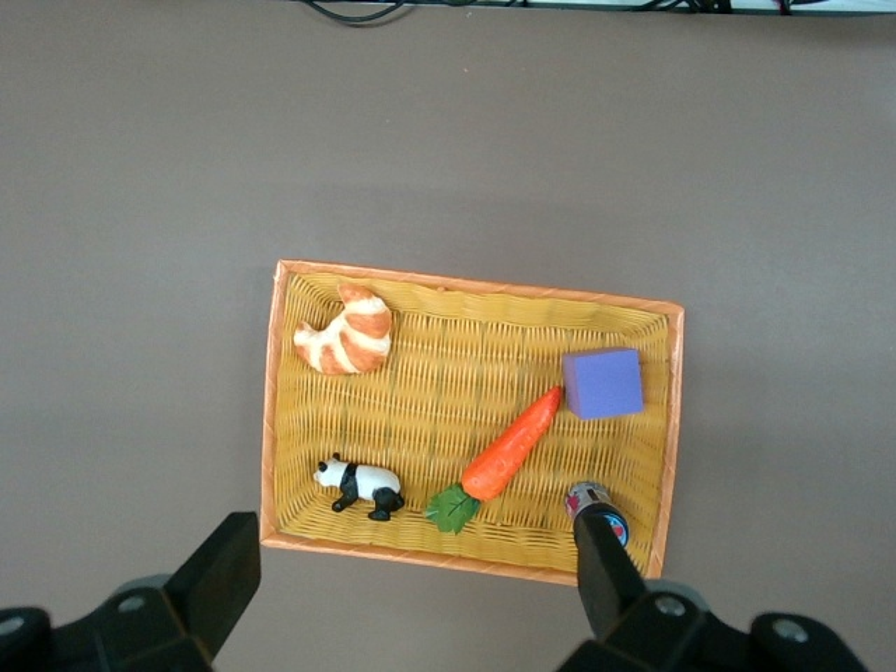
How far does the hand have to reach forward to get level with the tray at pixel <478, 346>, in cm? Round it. around 42cm
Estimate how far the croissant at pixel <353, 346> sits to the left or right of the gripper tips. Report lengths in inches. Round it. left: 3in
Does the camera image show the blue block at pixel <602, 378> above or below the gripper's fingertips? above
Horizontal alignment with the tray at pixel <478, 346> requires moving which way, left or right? right
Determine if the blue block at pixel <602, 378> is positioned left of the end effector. no
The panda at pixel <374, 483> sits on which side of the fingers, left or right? left
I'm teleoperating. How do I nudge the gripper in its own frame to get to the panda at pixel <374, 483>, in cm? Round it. left: 7cm / down: 12cm / forward: 38cm
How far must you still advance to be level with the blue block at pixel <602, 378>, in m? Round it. around 0.35m
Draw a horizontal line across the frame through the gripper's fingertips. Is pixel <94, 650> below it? yes
